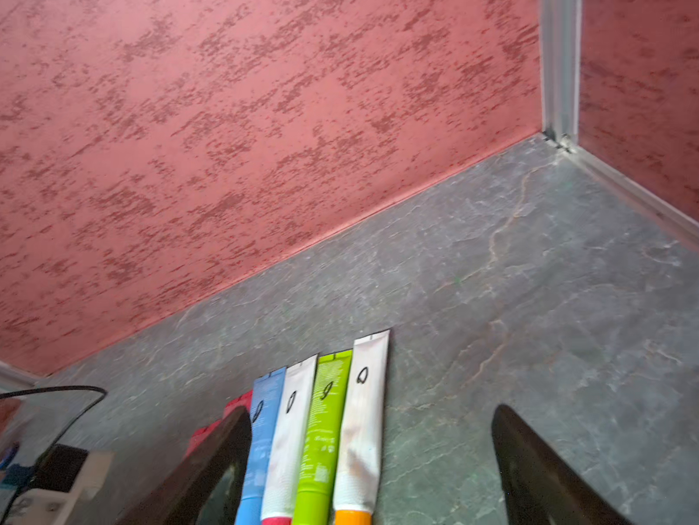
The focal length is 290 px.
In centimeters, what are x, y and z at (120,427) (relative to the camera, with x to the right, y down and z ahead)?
(-34.6, 23.4, 48.0)

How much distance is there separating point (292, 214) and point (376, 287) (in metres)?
0.20

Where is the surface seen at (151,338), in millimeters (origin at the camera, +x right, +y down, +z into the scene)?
(-380, 136, 603)

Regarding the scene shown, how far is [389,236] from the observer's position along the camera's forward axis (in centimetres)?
44.5

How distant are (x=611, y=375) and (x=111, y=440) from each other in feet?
2.09

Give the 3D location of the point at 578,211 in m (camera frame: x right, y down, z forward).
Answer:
(0.261, -0.054, 0.314)

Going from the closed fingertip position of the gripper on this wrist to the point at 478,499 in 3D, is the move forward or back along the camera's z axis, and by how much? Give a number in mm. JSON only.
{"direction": "forward", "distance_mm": 120}

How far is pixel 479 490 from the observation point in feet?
0.72

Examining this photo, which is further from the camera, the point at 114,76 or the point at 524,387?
the point at 114,76

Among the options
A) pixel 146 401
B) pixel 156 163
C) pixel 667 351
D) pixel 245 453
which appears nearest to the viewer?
pixel 245 453

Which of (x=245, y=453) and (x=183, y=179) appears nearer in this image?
(x=245, y=453)

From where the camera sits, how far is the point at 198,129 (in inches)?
16.45

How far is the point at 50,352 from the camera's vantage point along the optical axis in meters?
0.69

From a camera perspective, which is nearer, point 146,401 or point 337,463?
point 337,463

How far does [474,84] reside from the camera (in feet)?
1.32

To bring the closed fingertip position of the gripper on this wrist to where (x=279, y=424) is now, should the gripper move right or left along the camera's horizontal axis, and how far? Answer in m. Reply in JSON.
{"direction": "left", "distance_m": 0.081}

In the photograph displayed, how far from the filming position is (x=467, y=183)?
431mm

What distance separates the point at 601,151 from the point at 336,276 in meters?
0.41

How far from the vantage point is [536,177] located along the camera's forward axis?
373 millimetres

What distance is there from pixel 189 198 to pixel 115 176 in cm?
9.6

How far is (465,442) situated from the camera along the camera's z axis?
241 mm

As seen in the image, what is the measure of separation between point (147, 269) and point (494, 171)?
1.997ft

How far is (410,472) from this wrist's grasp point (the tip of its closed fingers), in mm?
197

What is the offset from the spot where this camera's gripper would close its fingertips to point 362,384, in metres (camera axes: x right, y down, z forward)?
(0.007, 0.064, 0.202)

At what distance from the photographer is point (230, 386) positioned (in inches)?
16.45

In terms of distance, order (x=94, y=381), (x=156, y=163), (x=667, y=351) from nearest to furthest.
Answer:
(x=667, y=351) < (x=156, y=163) < (x=94, y=381)

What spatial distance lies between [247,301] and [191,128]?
25.9cm
